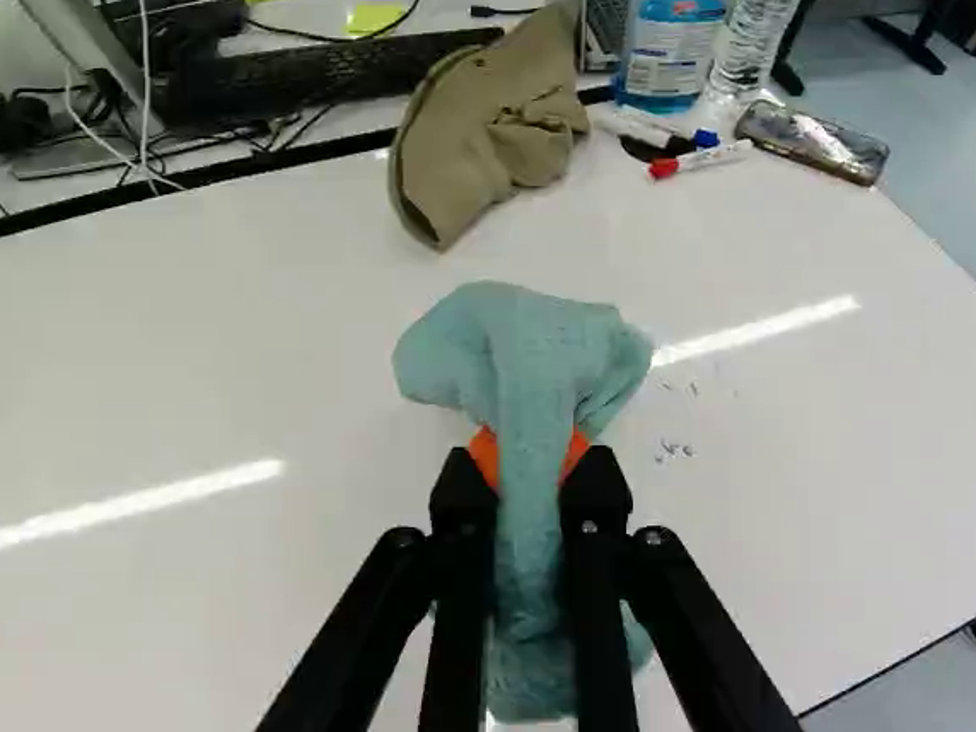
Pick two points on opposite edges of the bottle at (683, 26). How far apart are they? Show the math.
Actual span ≈ 9.7 cm
Endpoints: (629, 19), (716, 31)
Span in the image = √((716 - 629)² + (31 - 19)²) = 88 px
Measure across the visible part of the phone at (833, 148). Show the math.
Actual span ≈ 16.4 cm
Endpoints: (742, 115), (883, 167)
Span in the image = √((883 - 742)² + (167 - 115)²) = 150 px
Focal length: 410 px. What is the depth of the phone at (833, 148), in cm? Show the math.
Depth = focal length × actual span / span in the image = 410 × 16.4 / 150 = 44.8 cm
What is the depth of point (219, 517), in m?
0.277
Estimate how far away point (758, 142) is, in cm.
46.7
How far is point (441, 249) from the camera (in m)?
0.399
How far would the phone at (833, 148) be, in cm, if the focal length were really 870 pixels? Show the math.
Depth = focal length × actual span / span in the image = 870 × 16.4 / 150 = 95.1 cm
